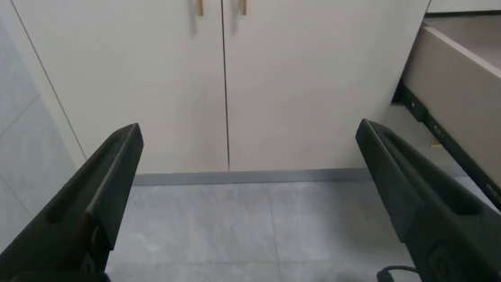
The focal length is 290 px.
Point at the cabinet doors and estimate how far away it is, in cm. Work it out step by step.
Location: (302, 69)
Edges: (226, 74), (400, 74)
Apparent size = 400 - 226 = 174 px
Physical size ≈ 41.4 cm
Distance from the camera = focal length * physical size / apparent size = 290 * 41.4 / 174 = 69.0 cm
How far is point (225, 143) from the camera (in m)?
0.83
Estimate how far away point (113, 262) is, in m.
0.81
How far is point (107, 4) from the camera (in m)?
0.58
